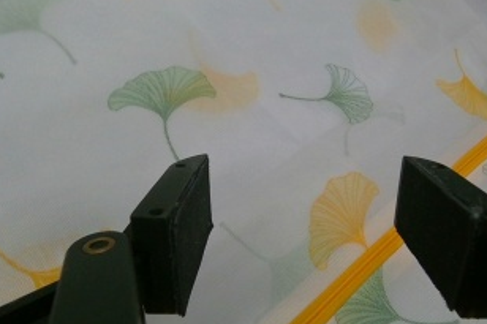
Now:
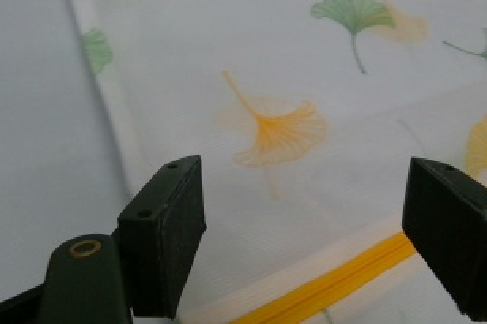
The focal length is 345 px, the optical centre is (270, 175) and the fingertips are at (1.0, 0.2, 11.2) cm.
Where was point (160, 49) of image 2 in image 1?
out of view
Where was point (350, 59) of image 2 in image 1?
[162, 150]
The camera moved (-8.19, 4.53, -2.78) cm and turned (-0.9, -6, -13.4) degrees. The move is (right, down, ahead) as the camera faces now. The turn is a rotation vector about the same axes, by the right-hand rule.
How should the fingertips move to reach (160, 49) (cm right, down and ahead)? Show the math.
Match in image 1: out of view, so can't triangulate
Depth by eye ~ 18.7 cm
Right of the camera = (x - centre x) * depth / focal length = (160 - 270) * 18.7 / 345 = -6.0 cm
Down from the camera = (y - centre y) * depth / focal length = (49 - 175) * 18.7 / 345 = -6.8 cm
Offset = (right, down, depth) - fingertips = (-6.0, -6.8, 18.7) - (1.0, 0.2, 11.2) = (-7.0, -7.0, 7.5) cm
Between the fingers? no
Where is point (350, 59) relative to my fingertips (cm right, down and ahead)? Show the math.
Match in image 1: (162, 150)
Lens distortion: small
With the camera's turn undone = (162, 150) rotated by (0.9, 6, 13.4) degrees = (209, 126)
Shift in x = 209 - 350 = -141 px
Pixels from centre = 209 - 270 = -61 px
Depth = (focal length * move right - pixels from centre * move ahead) / shift = (345 * (-8.19) - (-61) * (-2.78)) / (-141) = (-2825.55 - 169.58) / (-141) = -2995.13 / (-141) = 21.2 cm
Right of the camera = (x - centre x) * depth / focal length = (350 - 270) * 21.2 / 345 = 4.9 cm
Down from the camera = (y - centre y) * depth / focal length = (59 - 175) * 21.2 / 345 = -7.1 cm
Offset = (right, down, depth) - fingertips = (4.9, -7.1, 21.2) - (1.0, 0.2, 11.2) = (3.9, -7.3, 10.0) cm
Between the fingers? no
